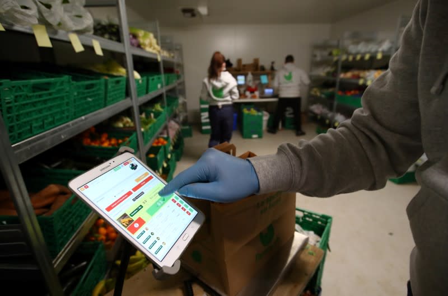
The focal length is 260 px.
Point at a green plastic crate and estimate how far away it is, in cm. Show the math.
Position in the image: (320, 231)
Opposite edges: (313, 212), (317, 291)
Span in pixels = √((317 − 313)² + (291 − 212)²) = 79 px
Actual span ≈ 29.1 cm
Distance = focal length × actual span ÷ span in pixels = 260 × 29.1 ÷ 79 = 95.8 cm
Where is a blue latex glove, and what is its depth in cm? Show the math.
Position in the image: (215, 178)
Opposite edges: (158, 193), (256, 175)
Span in pixels = √((256 − 158)² + (193 − 175)²) = 100 px
Actual span ≈ 17.9 cm
Distance = focal length × actual span ÷ span in pixels = 260 × 17.9 ÷ 100 = 46.5 cm
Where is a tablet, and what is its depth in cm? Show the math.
Position in the image: (140, 207)
Opposite edges: (89, 170), (188, 244)
Span in pixels = √((188 − 89)² + (244 − 170)²) = 124 px
Actual span ≈ 20.8 cm
Distance = focal length × actual span ÷ span in pixels = 260 × 20.8 ÷ 124 = 43.6 cm
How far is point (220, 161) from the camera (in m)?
0.490
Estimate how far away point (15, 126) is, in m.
0.480
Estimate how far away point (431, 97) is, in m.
0.390
